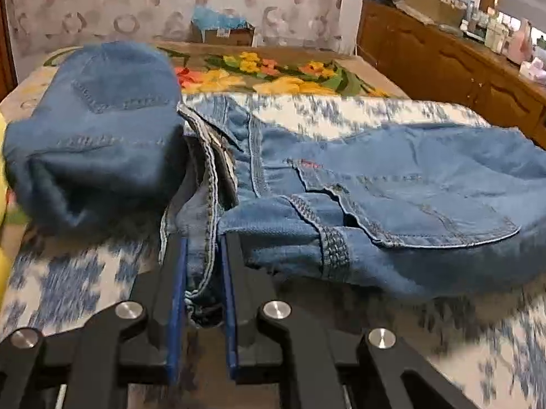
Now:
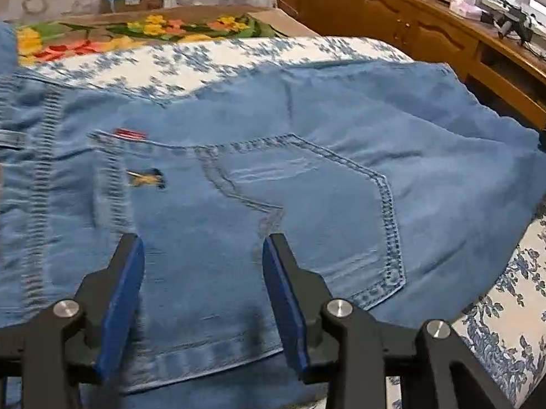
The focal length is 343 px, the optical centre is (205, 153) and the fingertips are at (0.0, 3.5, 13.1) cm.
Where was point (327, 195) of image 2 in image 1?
[449, 212]
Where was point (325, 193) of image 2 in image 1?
[447, 211]
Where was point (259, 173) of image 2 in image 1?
[403, 194]
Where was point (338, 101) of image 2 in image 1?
[443, 155]
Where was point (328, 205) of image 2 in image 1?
[450, 219]
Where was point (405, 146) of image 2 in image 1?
[492, 188]
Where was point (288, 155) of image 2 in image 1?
[419, 186]
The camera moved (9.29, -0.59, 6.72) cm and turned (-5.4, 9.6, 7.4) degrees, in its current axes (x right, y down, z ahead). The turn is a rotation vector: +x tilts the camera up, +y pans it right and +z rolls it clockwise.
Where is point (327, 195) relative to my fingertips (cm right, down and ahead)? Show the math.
In image 1: (449, 212)
Lens distortion: too large to triangulate
Estimated depth ≈ 18.9 cm
Right of the camera ≈ 7.1 cm
Down from the camera ≈ 2.4 cm
Offset = (right, down, depth) − fingertips = (7.1, 2.4, 18.9) − (0.0, 3.5, 13.1) = (7.1, -1.1, 5.8) cm
Between the fingers? no
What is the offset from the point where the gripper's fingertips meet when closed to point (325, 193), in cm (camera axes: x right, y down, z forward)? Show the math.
In image 1: (447, 211)
Lens distortion: too large to triangulate
Estimated depth ≈ 19.0 cm
Right of the camera ≈ 6.9 cm
Down from the camera ≈ 2.3 cm
Offset = (right, down, depth) − fingertips = (6.9, 2.3, 19.0) − (0.0, 3.5, 13.1) = (6.9, -1.2, 5.9) cm
Between the fingers? no
